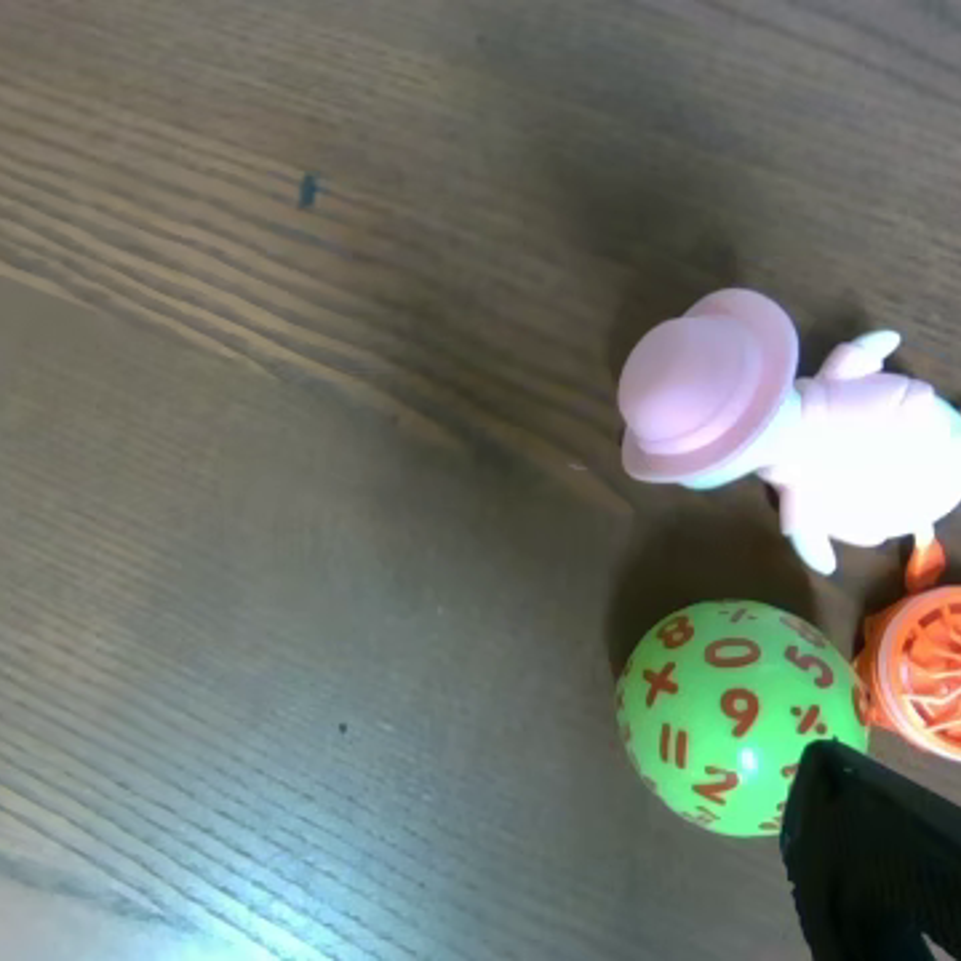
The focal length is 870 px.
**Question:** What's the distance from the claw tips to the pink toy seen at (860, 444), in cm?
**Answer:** Something like 22.7 centimetres.

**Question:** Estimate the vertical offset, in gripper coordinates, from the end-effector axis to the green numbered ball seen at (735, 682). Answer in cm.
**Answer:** It's 7.4 centimetres down in the gripper's frame.

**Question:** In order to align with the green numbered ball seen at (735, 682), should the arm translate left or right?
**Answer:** Right, that's it.

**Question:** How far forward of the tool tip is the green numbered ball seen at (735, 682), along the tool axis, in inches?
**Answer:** The green numbered ball seen at (735, 682): 4.3 inches.

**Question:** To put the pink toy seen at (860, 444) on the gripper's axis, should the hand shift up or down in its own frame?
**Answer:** Move down.

